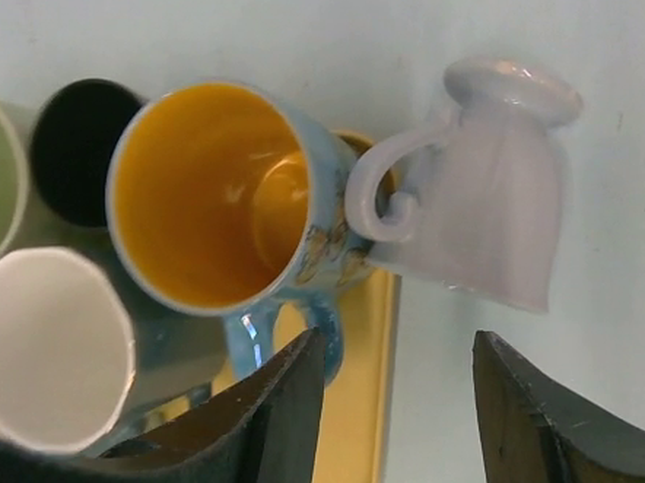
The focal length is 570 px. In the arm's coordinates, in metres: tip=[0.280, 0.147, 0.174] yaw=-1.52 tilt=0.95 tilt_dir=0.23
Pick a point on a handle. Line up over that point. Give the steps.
Handle: at (393, 228)
Where the gripper would land: (473, 322)
Gap right in the image ≈ -0.019 m
Gap up in the image ≈ 0.039 m
Image right, in the arm's axes = (cos(yaw), sin(yaw)) = (cos(-1.52), sin(-1.52)) = (0.051, -0.999)
Image up, in the arm's axes = (-sin(yaw), cos(yaw)) = (0.999, 0.051)
Move = gap right · image right + gap up · image up = -0.019 · (0.051, -0.999) + 0.039 · (0.999, 0.051) = (0.038, 0.021) m
Target = tip + move = (0.280, 0.147) + (0.038, 0.021) = (0.318, 0.168) m
Length of the move = √(0.038² + 0.021²) = 0.043 m
Lined up already (within 0.02 m)? 0.043 ≥ 0.02, so no
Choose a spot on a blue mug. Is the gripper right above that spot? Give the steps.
Blue mug: at (228, 181)
Where the gripper would land: (473, 322)
Gap right in the image ≈ -0.108 m
Gap up in the image ≈ 0.069 m
Image right, in the arm's axes = (cos(yaw), sin(yaw)) = (cos(-1.52), sin(-1.52)) = (0.051, -0.999)
Image up, in the arm's axes = (-sin(yaw), cos(yaw)) = (0.999, 0.051)
Move = gap right · image right + gap up · image up = -0.108 · (0.051, -0.999) + 0.069 · (0.999, 0.051) = (0.063, 0.111) m
Target = tip + move = (0.280, 0.147) + (0.063, 0.111) = (0.343, 0.258) m
Length of the move = √(0.063² + 0.111²) = 0.128 m
Lined up (within 0.02 m)? 0.128 ≥ 0.02, so no
